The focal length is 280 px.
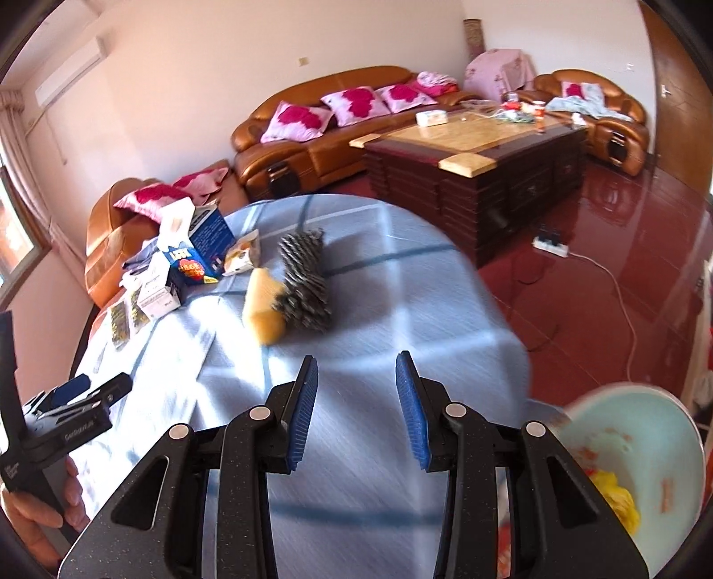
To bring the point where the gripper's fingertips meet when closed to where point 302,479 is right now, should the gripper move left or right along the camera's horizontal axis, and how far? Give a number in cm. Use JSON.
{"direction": "left", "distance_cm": 3.1}

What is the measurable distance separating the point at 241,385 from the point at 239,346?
4.1cm

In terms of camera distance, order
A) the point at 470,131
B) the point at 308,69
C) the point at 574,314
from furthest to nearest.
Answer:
the point at 308,69 → the point at 470,131 → the point at 574,314

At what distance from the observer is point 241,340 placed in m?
0.232

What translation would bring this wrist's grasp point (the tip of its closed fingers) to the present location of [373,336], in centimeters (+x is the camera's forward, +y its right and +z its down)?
(6.5, 1.3, -0.5)

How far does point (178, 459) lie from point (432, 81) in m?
2.901

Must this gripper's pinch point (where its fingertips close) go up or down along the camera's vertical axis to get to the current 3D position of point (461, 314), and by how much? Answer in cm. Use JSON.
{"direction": "up", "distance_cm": 2.1}

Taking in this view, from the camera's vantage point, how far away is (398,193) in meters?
1.239

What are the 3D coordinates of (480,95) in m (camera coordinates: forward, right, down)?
(2.352, 1.500, -2.315)

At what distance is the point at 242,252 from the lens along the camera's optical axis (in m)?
0.307

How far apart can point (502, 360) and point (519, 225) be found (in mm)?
1150

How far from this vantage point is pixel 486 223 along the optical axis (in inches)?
36.08

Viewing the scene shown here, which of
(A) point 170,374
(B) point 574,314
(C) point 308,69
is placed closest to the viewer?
(A) point 170,374

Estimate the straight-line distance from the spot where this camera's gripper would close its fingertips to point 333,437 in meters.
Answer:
0.053

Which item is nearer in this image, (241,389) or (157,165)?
(241,389)

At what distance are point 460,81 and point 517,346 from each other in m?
3.898

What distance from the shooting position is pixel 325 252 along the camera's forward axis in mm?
287

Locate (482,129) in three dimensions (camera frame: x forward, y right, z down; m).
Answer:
(1.006, 0.598, -0.751)

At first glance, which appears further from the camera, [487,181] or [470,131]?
[470,131]

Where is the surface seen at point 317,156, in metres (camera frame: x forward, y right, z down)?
(1.695, -0.235, -0.915)

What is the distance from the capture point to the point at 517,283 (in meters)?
0.919

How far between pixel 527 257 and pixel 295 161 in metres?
1.496

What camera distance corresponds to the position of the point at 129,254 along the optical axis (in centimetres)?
100.2

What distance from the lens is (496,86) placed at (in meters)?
2.119

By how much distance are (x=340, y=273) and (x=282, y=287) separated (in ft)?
0.203

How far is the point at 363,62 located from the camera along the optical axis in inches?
84.56

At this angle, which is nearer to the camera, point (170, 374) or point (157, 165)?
point (170, 374)
